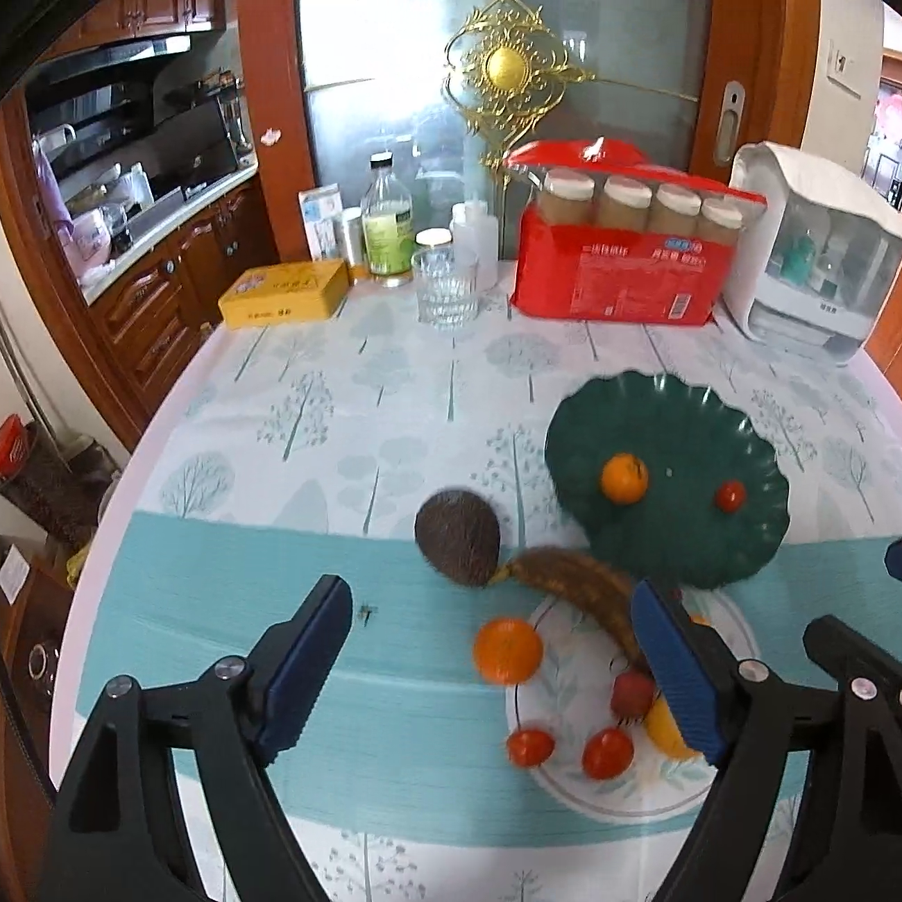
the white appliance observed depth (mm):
423
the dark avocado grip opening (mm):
59
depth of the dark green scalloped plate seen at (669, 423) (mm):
410
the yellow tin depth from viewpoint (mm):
502
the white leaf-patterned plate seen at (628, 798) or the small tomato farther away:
small tomato
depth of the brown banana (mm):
286
